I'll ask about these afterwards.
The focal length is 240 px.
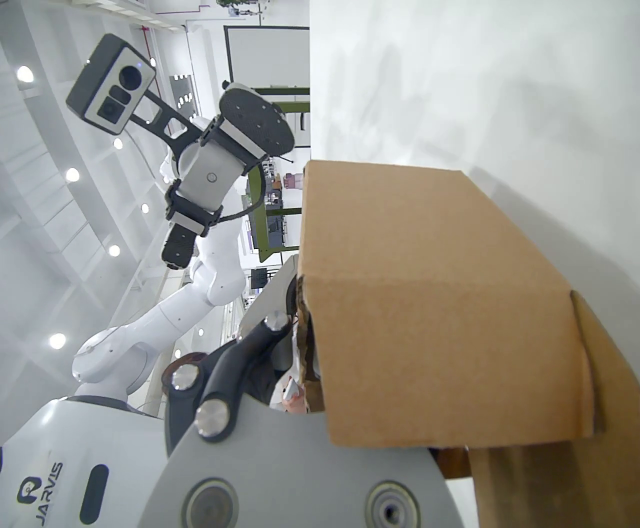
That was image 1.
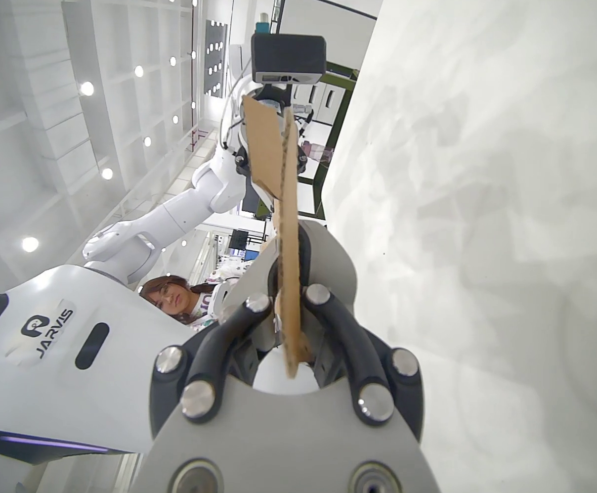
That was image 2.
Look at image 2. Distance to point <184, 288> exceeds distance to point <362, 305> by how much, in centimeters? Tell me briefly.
Point <184, 288> is farther by 65.8cm.
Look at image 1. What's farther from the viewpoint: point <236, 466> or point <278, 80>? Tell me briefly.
Point <278, 80> is further.
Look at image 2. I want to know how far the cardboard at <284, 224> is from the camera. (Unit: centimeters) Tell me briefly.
9.1cm from the camera.
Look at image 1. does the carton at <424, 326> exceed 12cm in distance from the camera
no
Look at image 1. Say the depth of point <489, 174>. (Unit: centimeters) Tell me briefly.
12.2cm.
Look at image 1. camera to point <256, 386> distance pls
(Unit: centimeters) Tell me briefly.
Roughly 7.1cm from the viewpoint.
